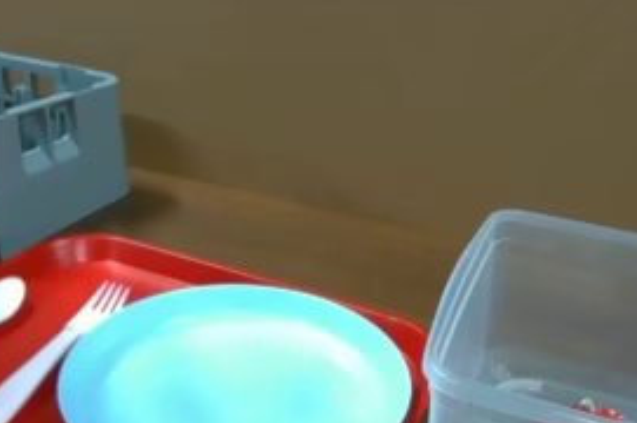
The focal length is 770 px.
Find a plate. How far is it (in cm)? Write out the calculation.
Pixel: (236, 386)
Edge pixels: (59, 397), (410, 397)
Size in the image = 410 - 59 = 351 px
Real size ~ 17.8 cm
Depth = focal length * real size / size in the image = 770 * 17.8 / 351 = 39.0 cm
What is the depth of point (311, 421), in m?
0.40
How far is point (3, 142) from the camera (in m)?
0.53
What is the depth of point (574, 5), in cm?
54.3
